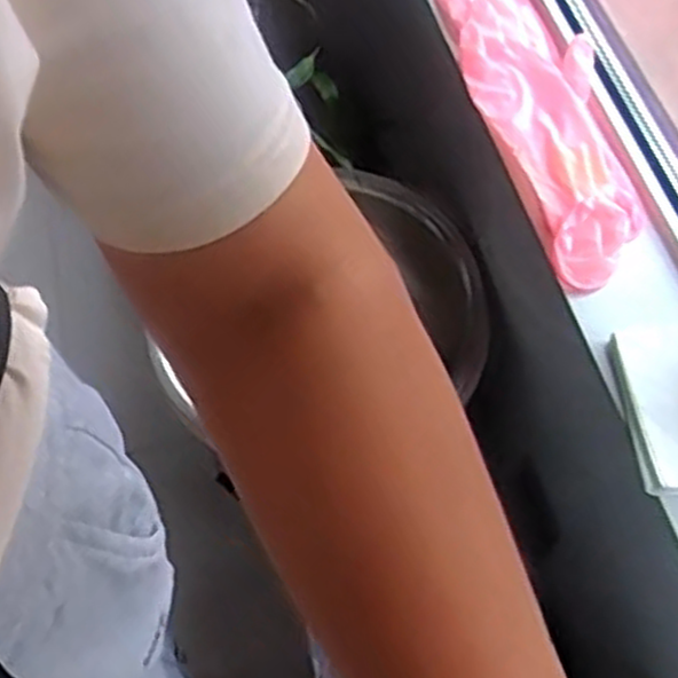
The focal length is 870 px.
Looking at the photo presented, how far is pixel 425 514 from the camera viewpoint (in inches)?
9.90

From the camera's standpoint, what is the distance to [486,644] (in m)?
0.247

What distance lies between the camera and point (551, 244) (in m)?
0.728

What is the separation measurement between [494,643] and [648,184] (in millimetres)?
608

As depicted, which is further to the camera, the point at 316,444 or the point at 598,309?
the point at 598,309

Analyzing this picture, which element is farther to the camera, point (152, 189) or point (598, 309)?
point (598, 309)

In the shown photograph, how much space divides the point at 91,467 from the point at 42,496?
0.041 meters

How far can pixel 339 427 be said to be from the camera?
0.265 m

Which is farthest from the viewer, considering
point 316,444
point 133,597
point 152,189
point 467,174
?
point 467,174

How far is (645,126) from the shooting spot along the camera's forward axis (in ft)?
2.581

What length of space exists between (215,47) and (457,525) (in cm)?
15.1

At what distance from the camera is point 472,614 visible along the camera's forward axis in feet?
0.810

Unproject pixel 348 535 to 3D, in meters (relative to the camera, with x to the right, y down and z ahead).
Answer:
(0.003, 0.059, 0.264)

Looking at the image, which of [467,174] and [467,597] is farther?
[467,174]

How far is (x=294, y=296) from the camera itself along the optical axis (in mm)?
267

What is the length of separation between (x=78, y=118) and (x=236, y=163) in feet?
0.146

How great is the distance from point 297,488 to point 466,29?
69.6 centimetres

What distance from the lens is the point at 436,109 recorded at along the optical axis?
931mm

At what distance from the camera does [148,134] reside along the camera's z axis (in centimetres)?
23.0

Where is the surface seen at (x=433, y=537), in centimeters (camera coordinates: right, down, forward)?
(2.7, 5.7, 25.0)

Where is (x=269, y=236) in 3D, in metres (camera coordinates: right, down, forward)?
(-0.021, -0.032, 0.269)

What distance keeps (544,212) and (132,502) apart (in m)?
0.441

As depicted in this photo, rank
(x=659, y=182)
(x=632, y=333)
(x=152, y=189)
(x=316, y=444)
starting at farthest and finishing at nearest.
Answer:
(x=659, y=182)
(x=632, y=333)
(x=316, y=444)
(x=152, y=189)
